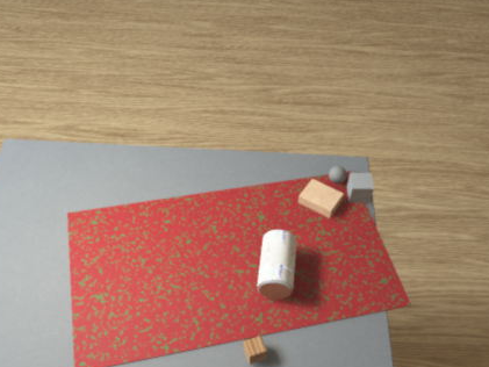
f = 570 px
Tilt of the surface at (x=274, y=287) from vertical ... 2°
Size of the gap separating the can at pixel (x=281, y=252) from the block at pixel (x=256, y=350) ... 9.0 centimetres
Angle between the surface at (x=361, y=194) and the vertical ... 2°
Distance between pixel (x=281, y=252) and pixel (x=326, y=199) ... 20.4 centimetres
